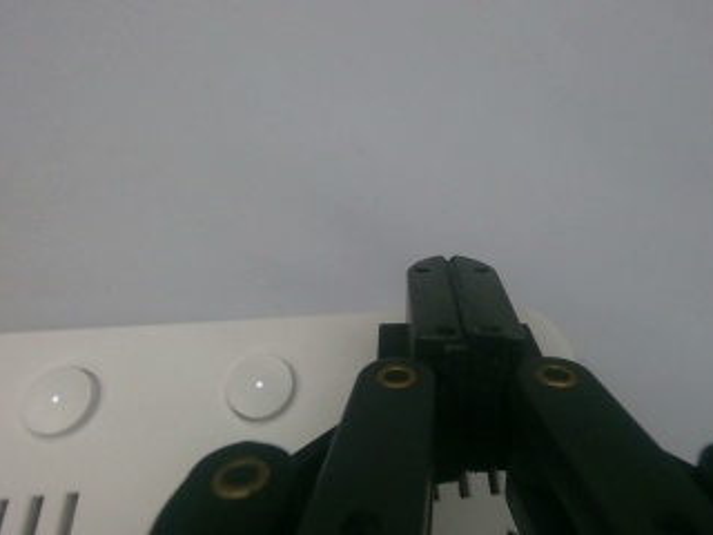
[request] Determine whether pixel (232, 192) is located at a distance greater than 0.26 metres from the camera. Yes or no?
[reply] no
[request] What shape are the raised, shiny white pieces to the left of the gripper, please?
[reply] Round, like discs
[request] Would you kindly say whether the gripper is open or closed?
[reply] The gripper is closed, with its two fingertips together.
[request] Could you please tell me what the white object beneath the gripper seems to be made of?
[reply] It seems to be made of smooth white plastic.
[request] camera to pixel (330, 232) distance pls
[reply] 0.164 metres
